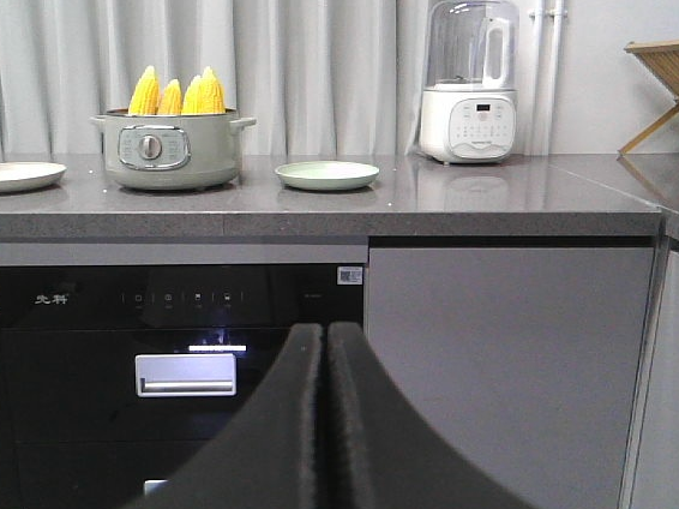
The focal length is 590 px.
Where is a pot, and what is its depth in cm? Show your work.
Pixel: (166, 148)
Endpoints: (103, 149), (239, 149)
Apparent span = 239 − 103 = 136 px
Physical span ≈ 24.0 cm
Depth = focal length × physical span / apparent span = 590 × 24.0 / 136 = 104.1 cm
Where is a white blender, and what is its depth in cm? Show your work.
Pixel: (469, 94)
Endpoints: (426, 78), (512, 80)
Apparent span = √((512 − 426)² + (80 − 78)²) = 86 px
Physical span ≈ 19.6 cm
Depth = focal length × physical span / apparent span = 590 × 19.6 / 86 = 134.5 cm
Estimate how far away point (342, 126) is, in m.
1.536
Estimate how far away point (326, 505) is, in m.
0.074
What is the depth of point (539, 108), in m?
1.495
